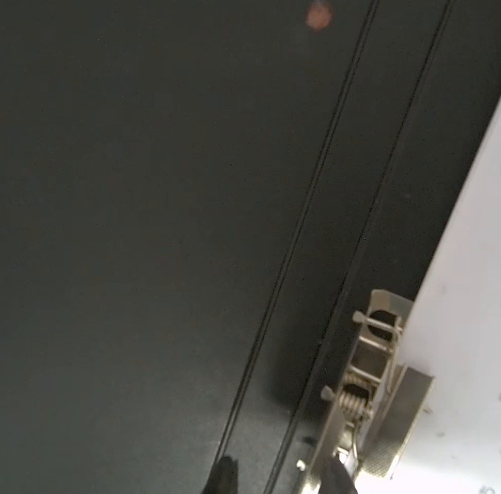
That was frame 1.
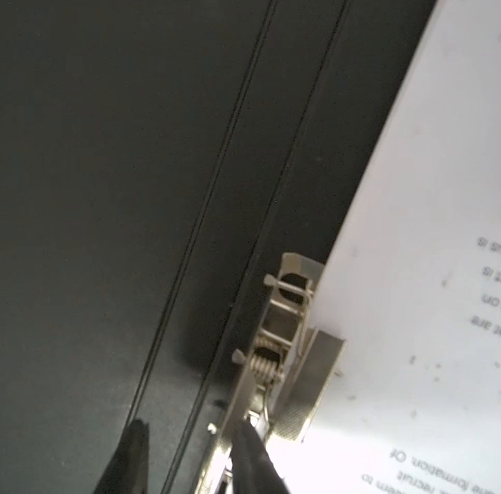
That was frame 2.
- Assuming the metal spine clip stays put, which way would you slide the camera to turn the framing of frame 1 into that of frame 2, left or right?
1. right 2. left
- 1
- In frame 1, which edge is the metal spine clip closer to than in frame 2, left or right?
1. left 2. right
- 2
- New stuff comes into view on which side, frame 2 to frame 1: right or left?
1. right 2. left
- 2
